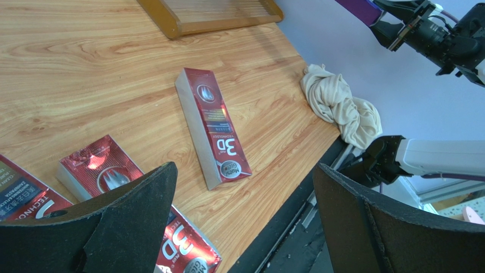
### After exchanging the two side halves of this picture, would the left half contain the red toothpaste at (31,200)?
No.

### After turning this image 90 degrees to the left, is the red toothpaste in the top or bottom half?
Bottom.

